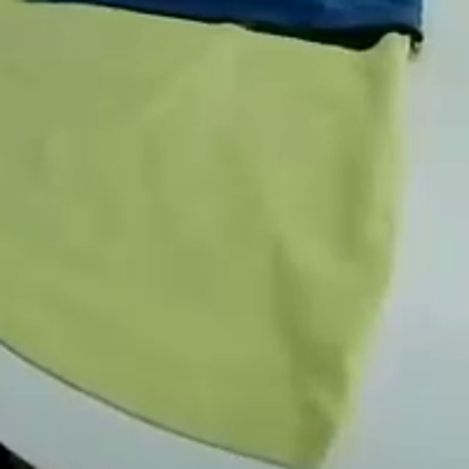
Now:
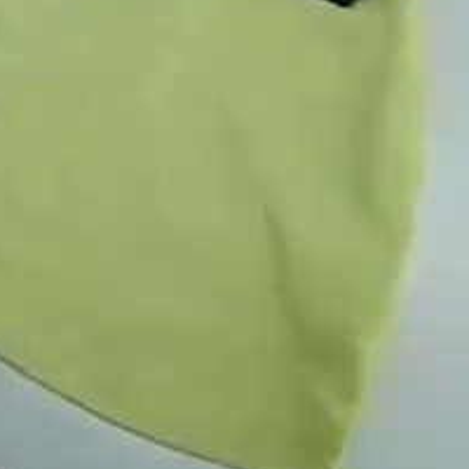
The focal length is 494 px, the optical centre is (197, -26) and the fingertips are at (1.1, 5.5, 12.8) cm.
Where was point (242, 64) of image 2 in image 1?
[246, 117]
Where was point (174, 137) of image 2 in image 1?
[187, 176]
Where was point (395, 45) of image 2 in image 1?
[380, 111]
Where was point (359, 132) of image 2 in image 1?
[347, 181]
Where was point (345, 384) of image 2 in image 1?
[336, 388]
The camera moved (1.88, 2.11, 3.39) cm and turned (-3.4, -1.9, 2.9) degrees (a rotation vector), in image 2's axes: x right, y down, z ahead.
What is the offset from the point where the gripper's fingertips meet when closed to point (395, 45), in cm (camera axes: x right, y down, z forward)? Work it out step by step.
Match in image 1: (380, 111)
Lens distortion: too large to triangulate
Depth ≈ 20.4 cm
Right of the camera ≈ 8.7 cm
Down from the camera ≈ 3.2 cm
From the fingertips = (right, down, depth) - fingertips = (8.7, 3.2, 20.4) - (1.1, 5.5, 12.8) = (7.6, -2.3, 7.6) cm
Between the fingers? no
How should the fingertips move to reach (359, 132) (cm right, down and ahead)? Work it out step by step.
Match in image 1: (347, 181)
Lens distortion: too large to triangulate
Depth ≈ 18.0 cm
Right of the camera ≈ 6.4 cm
Down from the camera ≈ 6.2 cm
From the fingertips = (right, down, depth) - fingertips = (6.4, 6.2, 18.0) - (1.1, 5.5, 12.8) = (5.3, 0.7, 5.2) cm
Between the fingers? no
